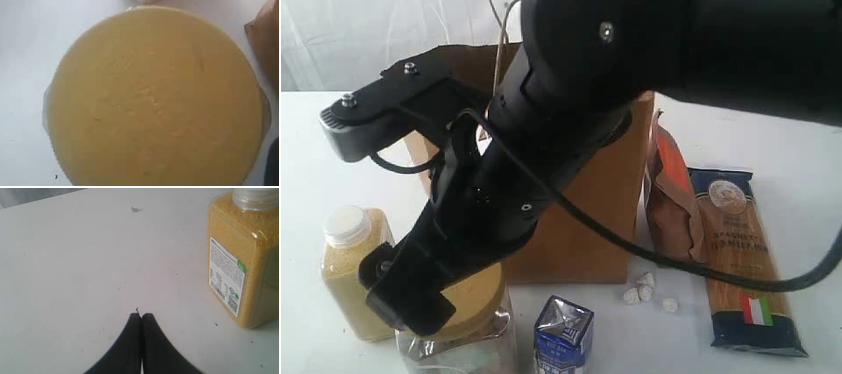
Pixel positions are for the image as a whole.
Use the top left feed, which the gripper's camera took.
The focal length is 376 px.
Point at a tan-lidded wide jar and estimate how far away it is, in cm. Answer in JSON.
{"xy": [155, 113], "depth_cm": 15.2}
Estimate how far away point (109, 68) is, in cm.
15.6
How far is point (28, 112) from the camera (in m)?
0.324
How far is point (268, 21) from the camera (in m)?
0.265
